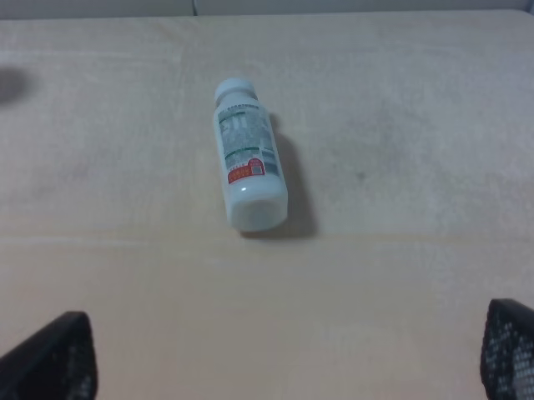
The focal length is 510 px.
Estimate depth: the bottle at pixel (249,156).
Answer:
Approximately 41.8cm.
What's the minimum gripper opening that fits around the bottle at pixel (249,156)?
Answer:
The bottle at pixel (249,156): about 4.9cm.
